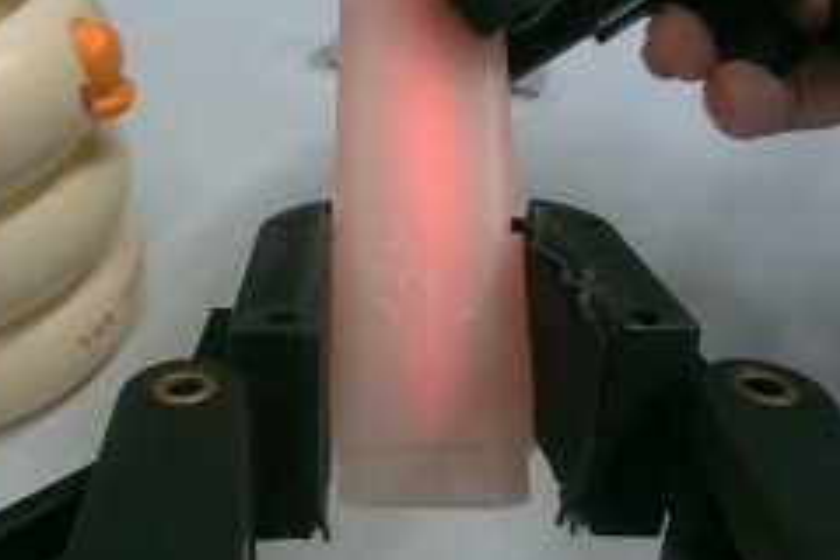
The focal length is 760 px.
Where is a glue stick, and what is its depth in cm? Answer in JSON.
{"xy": [432, 372], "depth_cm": 8.1}
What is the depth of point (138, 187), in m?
0.272
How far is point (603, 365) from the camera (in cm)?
7.2
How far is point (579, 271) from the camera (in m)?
0.079
